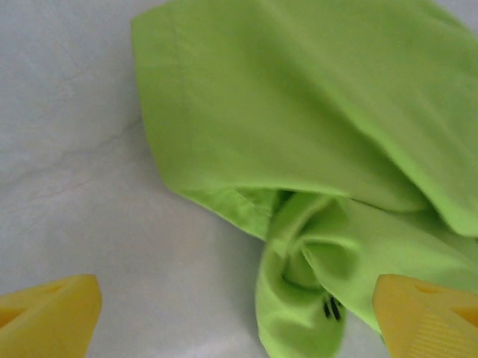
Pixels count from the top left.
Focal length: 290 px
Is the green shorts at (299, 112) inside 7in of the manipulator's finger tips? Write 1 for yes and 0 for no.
1
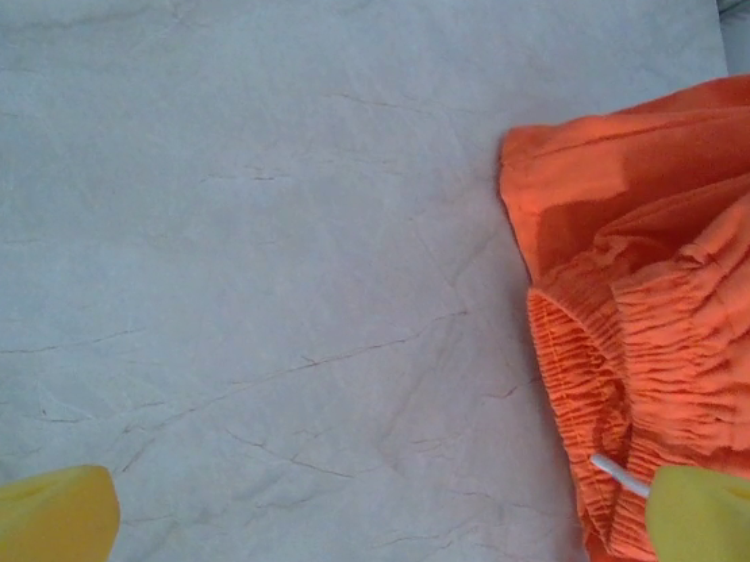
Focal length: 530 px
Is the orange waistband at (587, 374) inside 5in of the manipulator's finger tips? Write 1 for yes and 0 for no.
0
